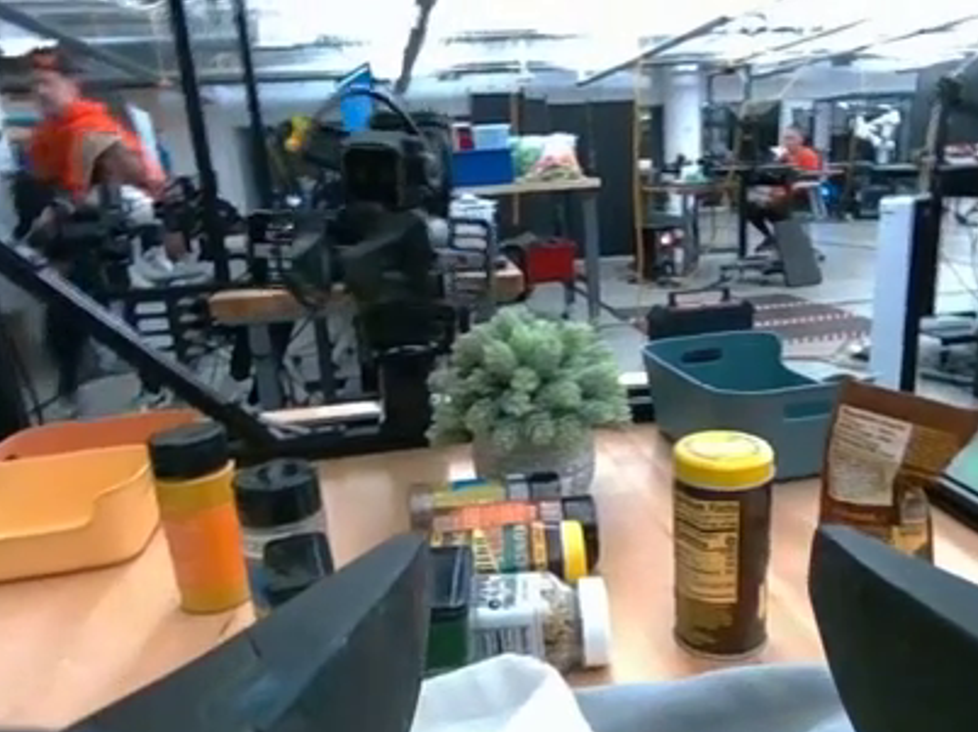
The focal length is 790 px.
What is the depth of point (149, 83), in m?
3.371
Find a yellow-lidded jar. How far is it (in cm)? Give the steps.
Location: (726, 460)
Opposite edges: (675, 544), (769, 544)
Apparent size = 769 - 675 = 94 px
Real size ≈ 4.7 cm
Distance = focal length · real size / apparent size = 790 · 4.7 / 94 = 39.5 cm
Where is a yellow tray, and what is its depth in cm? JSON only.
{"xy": [45, 533], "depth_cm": 50.9}
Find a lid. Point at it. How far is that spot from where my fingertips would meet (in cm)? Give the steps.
Where the fingertips would meet: pixel (618, 565), depth ≈ 10.9 cm
Lid: pixel (278, 492), depth ≈ 37.8 cm
Ahead = object depth - fingertip depth = 37.8 - 10.9 = 26.9 cm
Right of the fingertips ≈ -13.7 cm
Down from the fingertips ≈ 1.1 cm
Straight-line distance = √(ahead² + right² + down²) = √(26.9² + (-13.7)² + 1.1²) = 30.2 cm
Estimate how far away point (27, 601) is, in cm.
47.0
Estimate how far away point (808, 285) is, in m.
4.136
